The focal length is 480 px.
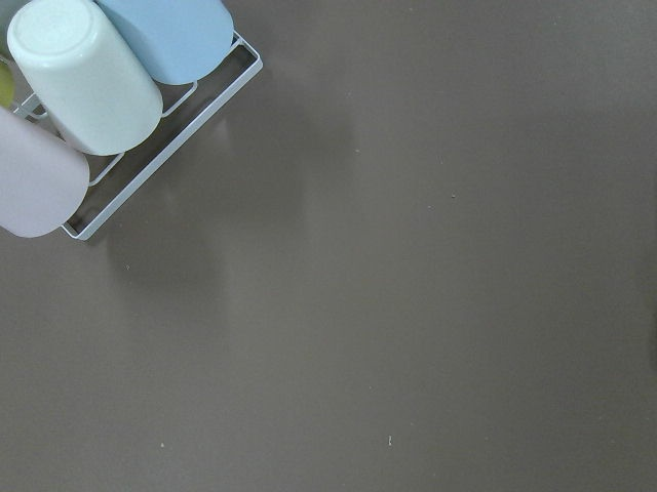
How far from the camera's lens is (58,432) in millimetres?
404

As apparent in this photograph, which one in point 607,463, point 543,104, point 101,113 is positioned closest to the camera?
point 101,113

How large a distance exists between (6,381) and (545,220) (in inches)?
18.89

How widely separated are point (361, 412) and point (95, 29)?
0.327 meters

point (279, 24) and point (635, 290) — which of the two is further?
point (279, 24)

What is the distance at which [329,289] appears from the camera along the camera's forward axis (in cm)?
40.2

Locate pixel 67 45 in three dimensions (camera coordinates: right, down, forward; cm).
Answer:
(-14.9, -11.6, 27.1)

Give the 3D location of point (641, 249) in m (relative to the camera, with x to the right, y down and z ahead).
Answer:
(0.254, 0.001, 0.387)

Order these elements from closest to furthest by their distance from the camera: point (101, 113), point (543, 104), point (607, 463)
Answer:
point (101, 113) → point (607, 463) → point (543, 104)

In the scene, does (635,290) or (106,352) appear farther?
(106,352)

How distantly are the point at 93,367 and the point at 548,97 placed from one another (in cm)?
45.2

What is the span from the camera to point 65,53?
0.270 meters

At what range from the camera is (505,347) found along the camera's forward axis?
1.266ft

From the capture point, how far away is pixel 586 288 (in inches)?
15.23

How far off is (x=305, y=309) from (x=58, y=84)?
0.236 metres

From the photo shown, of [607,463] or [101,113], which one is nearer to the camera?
[101,113]

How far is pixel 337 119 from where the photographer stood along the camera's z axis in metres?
0.419

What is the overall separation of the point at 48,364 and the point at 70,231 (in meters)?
0.117

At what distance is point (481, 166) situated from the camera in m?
0.405

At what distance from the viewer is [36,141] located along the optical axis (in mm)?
305

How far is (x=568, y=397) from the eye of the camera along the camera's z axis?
1.240 feet

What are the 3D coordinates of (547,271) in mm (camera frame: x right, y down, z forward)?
(179, 18, 391)

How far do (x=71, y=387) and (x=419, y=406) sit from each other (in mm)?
294
